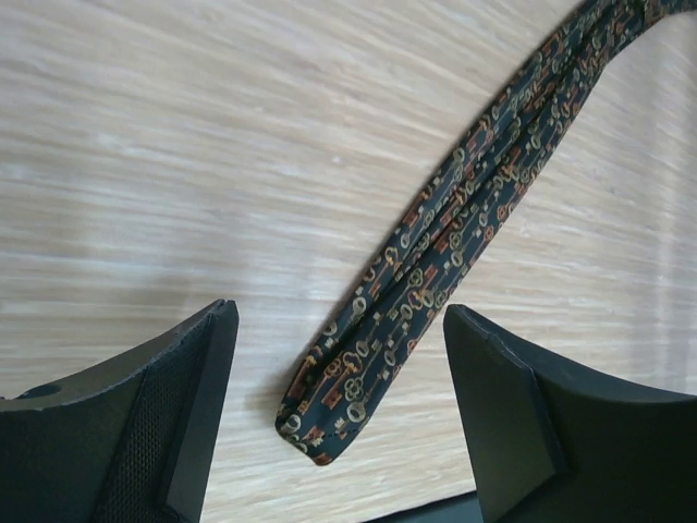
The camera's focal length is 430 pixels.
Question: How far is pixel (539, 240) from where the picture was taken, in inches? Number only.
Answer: 13.1

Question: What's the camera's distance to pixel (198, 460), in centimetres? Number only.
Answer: 11.2

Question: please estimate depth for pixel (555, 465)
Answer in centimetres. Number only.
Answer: 7.3

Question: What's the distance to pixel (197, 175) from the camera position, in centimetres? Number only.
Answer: 19.5

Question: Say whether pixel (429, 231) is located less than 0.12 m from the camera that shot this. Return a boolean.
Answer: False

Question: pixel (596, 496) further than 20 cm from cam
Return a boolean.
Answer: False

